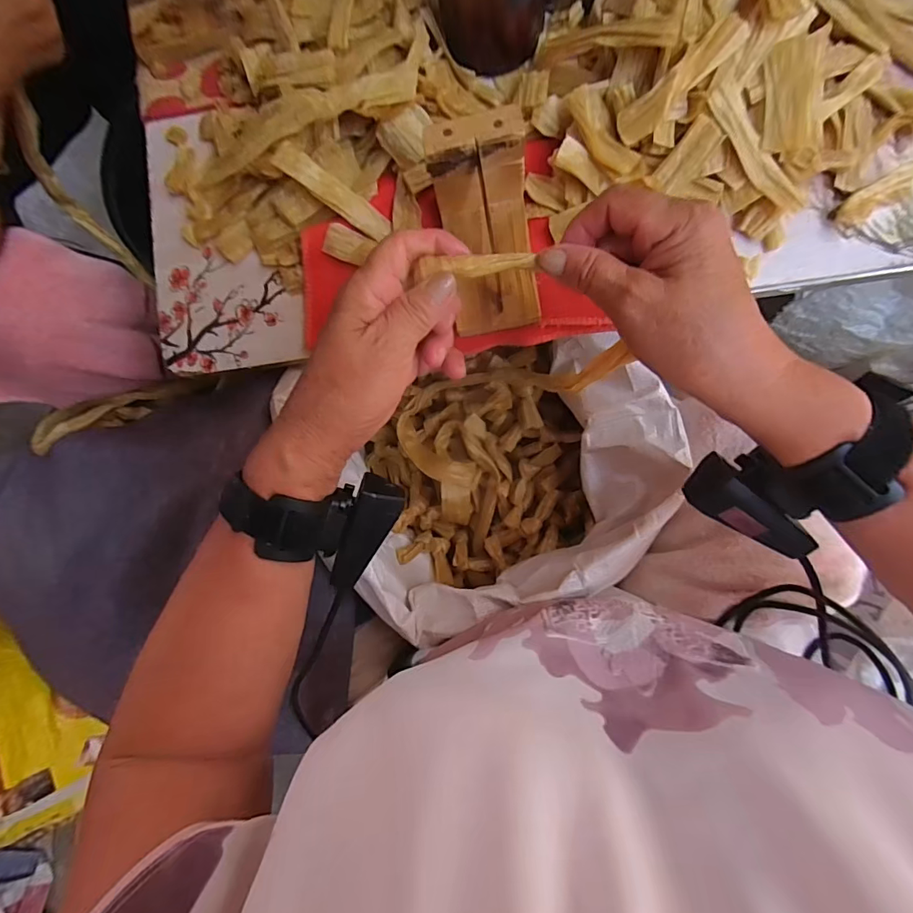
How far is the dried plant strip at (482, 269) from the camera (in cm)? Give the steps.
Endpoints: (413, 270), (537, 261)
Actual size ~ 6.7 cm
Size in pixels = sqrt((537 - 413)**2 + (270 - 261)**2) = 124 px
Focal length ~ 470 px
Distance from the camera = focal length * actual size / size in pixels = 470 * 6.7 / 124 = 25.4 cm
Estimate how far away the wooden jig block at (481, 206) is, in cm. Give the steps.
Endpoints: (471, 115), (509, 330)
Actual size ~ 14.2 cm
Size in pixels = sqrt((509 - 471)**2 + (330 - 115)**2) = 218 px
Distance from the camera = focal length * actual size / size in pixels = 470 * 14.2 / 218 = 30.6 cm
